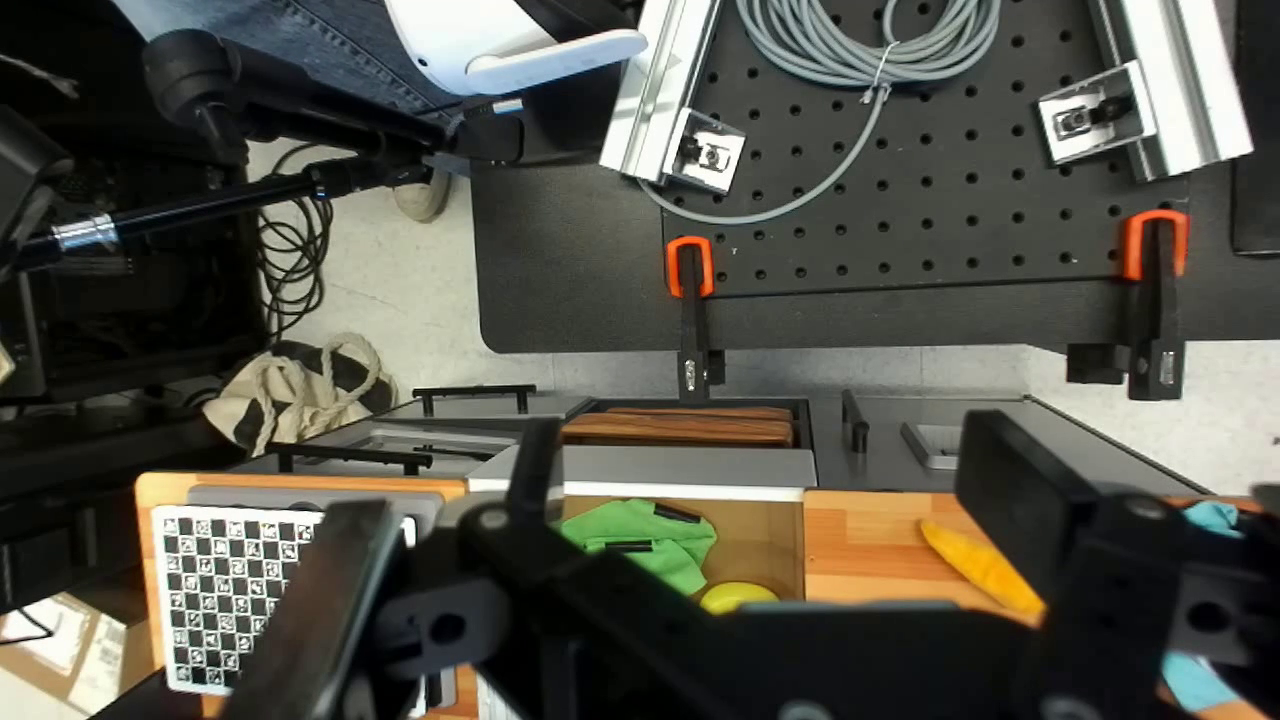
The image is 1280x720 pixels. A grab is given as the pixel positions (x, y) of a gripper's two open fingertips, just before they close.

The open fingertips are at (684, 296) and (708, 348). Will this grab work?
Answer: No

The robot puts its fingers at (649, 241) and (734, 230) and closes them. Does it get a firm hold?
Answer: No

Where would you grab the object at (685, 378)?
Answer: [[672, 319], [722, 317]]

